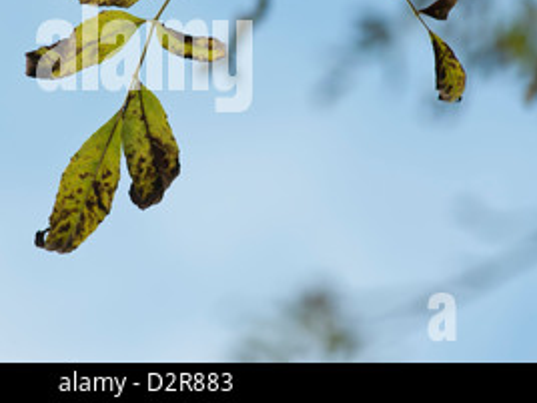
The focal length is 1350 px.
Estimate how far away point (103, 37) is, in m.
0.551
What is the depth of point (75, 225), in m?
0.539
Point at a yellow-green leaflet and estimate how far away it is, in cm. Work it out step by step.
Position in the image: (85, 189)
Edges: (55, 251), (121, 115)
Size in pixels = sqrt((121 - 55)^2 + (251 - 115)^2) = 151 px
Physical size ≈ 6.0 cm
Depth = focal length * physical size / size in pixels = 1350 * 6.0 / 151 = 53.6 cm
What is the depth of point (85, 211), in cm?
53.9
